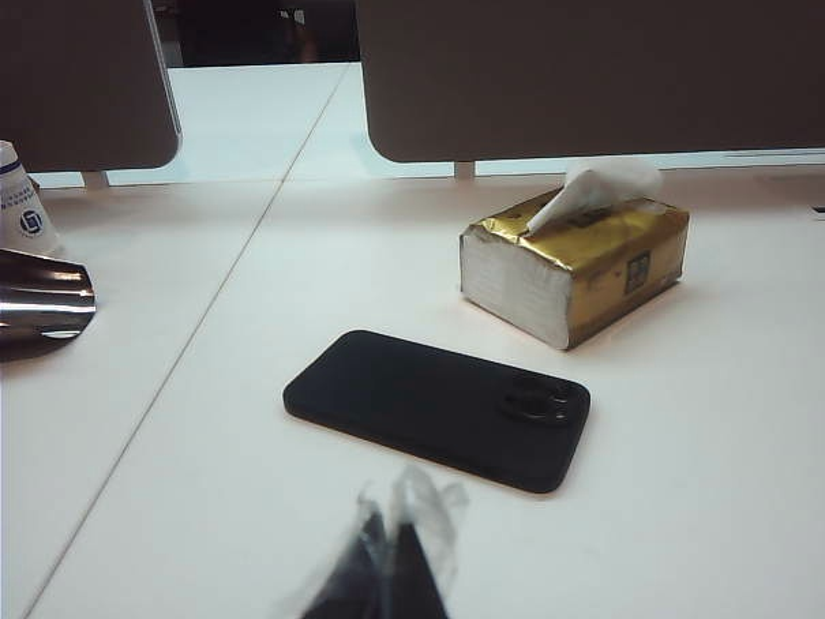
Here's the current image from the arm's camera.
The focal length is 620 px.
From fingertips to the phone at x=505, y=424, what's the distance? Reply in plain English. That's about 9.1 inches.
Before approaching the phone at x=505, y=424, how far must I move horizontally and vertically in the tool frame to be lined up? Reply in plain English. It's 1.5 inches to the right and 5.4 inches down.
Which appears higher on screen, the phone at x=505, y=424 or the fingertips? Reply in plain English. In the shot, the phone at x=505, y=424 appears higher than the fingertips.
